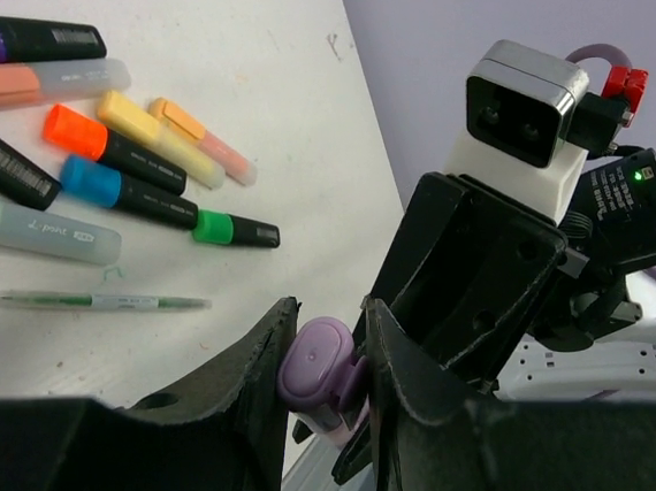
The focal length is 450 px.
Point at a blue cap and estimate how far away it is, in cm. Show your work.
Position in the image: (92, 182)
Edges: (84, 199), (97, 164)
Apparent span = √((97 − 84)² + (199 − 164)²) = 37 px
Real span ≈ 2.4 cm
Depth = focal length × real span / apparent span = 450 × 2.4 / 37 = 29.2 cm
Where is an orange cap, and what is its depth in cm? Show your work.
Position in the image: (69, 130)
Edges: (68, 150), (83, 116)
Apparent span = √((83 − 68)² + (150 − 116)²) = 37 px
Real span ≈ 2.4 cm
Depth = focal length × real span / apparent span = 450 × 2.4 / 37 = 29.2 cm
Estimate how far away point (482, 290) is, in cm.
18.0
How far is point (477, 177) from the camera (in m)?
0.207
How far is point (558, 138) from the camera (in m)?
0.175
